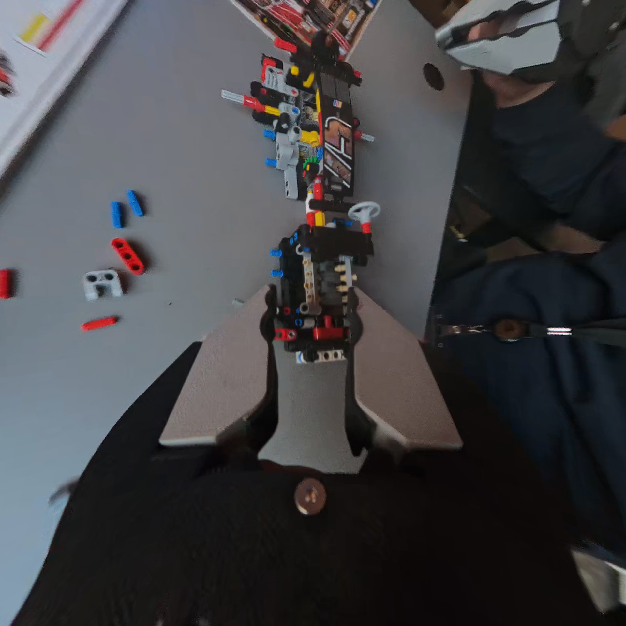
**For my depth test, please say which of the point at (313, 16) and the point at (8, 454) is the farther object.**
The point at (313, 16)

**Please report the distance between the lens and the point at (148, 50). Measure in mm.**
188 millimetres

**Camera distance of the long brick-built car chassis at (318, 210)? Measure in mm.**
185 millimetres

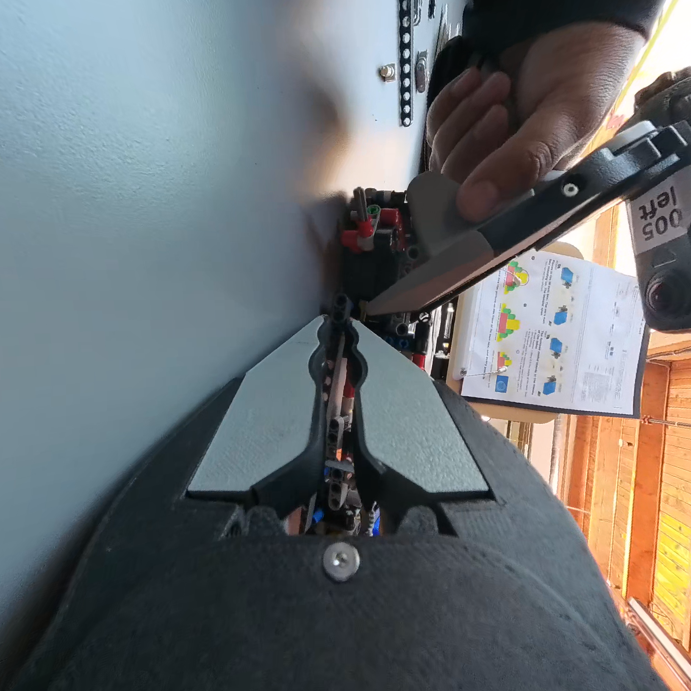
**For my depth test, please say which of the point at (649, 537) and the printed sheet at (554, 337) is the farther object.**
The point at (649, 537)

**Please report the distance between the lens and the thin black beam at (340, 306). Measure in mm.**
154 millimetres

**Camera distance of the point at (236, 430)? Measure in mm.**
77 millimetres

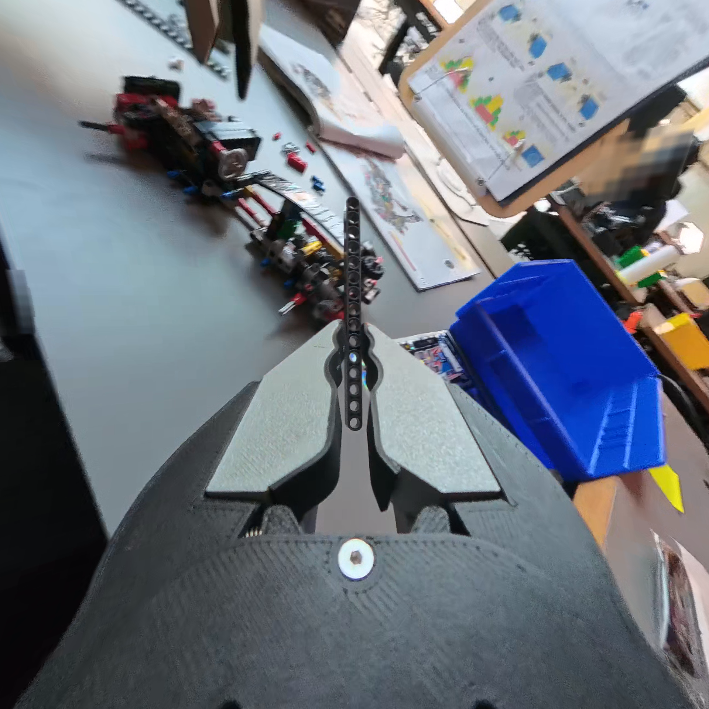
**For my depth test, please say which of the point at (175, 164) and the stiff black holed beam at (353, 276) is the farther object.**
The point at (175, 164)

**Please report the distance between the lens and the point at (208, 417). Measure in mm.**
167 millimetres

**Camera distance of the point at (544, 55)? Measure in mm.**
480 millimetres

